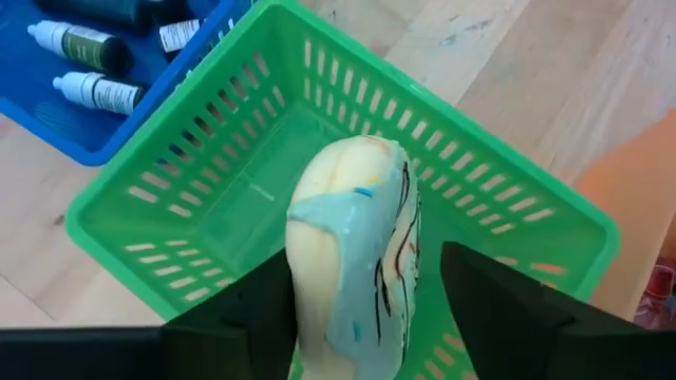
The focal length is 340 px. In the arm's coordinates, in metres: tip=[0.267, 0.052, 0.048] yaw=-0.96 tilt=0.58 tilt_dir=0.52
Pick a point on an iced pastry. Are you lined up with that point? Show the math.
Iced pastry: pixel (354, 248)
Spot straight below the gripper: (372, 253)
Gap right in the image ~ -0.008 m
Gap up in the image ~ -0.001 m
Image right, in the arm's axes = (cos(yaw), sin(yaw)) = (cos(-0.96), sin(-0.96)) = (0.574, -0.819)
Image up, in the arm's axes = (-sin(yaw), cos(yaw)) = (0.819, 0.574)
Move = gap right * image right + gap up * image up = -0.008 * (0.574, -0.819) + (-0.001) * (0.819, 0.574) = (-0.005, 0.006) m
New position = tip + move = (0.267, 0.052) + (-0.005, 0.006) = (0.262, 0.058) m
Length of the move = sqrt((-0.005)**2 + 0.006**2) = 0.008 m
Lined up (within 0.02 m)? 0.008 < 0.02, so yes
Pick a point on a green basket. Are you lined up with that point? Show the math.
Green basket: pixel (189, 211)
Spot straight below the gripper: (372, 253)
Gap right in the image ~ -0.077 m
Gap up in the image ~ 0.021 m
Image right, in the arm's axes = (cos(yaw), sin(yaw)) = (cos(-0.96), sin(-0.96)) = (0.574, -0.819)
Image up, in the arm's axes = (-sin(yaw), cos(yaw)) = (0.819, 0.574)
Move = gap right * image right + gap up * image up = -0.077 * (0.574, -0.819) + 0.021 * (0.819, 0.574) = (-0.027, 0.075) m
New position = tip + move = (0.267, 0.052) + (-0.027, 0.075) = (0.240, 0.127) m
Length of the move = sqrt((-0.027)**2 + 0.075**2) = 0.080 m
Lined up (within 0.02 m)? 0.080 >= 0.02, so no
